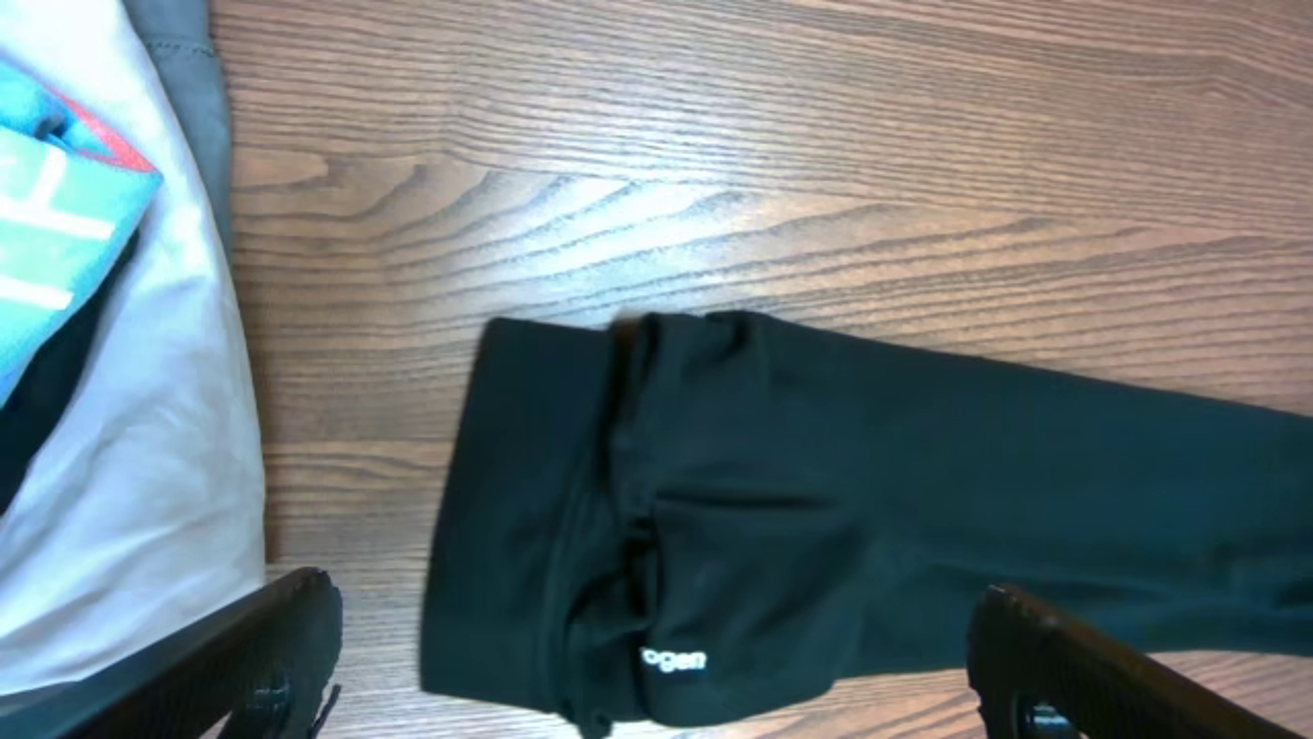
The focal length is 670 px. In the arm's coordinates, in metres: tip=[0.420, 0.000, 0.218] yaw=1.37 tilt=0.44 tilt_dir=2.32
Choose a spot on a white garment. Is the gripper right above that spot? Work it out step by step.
White garment: at (134, 516)
Where the gripper would land: (529, 394)
Gap right in the picture ≈ -0.138 m
Gap up in the picture ≈ -0.031 m
Picture right, in the arm's axes = (cos(yaw), sin(yaw)) = (cos(1.37), sin(1.37)) = (0.199, 0.980)
Picture up, in the arm's axes = (-sin(yaw), cos(yaw)) = (-0.980, 0.199)
Move = gap right · picture right + gap up · picture up = -0.138 · (0.199, 0.980) + (-0.031) · (-0.980, 0.199) = (0.003, -0.141) m
New position = tip + move = (0.420, 0.000) + (0.003, -0.141) = (0.423, -0.141) m
Length of the move = √(0.003² + (-0.141)²) = 0.141 m
Lined up (within 0.02 m)? 0.141 ≥ 0.02, so no
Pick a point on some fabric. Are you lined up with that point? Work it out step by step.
Fabric: at (753, 489)
Where the gripper would land: (529, 394)
Gap right in the picture ≈ 0.110 m
Gap up in the picture ≈ -0.050 m
Picture right, in the arm's axes = (cos(yaw), sin(yaw)) = (cos(1.37), sin(1.37)) = (0.199, 0.980)
Picture up, in the arm's axes = (-sin(yaw), cos(yaw)) = (-0.980, 0.199)
Move = gap right · picture right + gap up · picture up = 0.110 · (0.199, 0.980) + (-0.050) · (-0.980, 0.199) = (0.071, 0.098) m
New position = tip + move = (0.420, 0.000) + (0.071, 0.098) = (0.491, 0.098) m
Length of the move = √(0.071² + 0.098²) = 0.121 m
Lined up (within 0.02 m)? 0.121 ≥ 0.02, so no
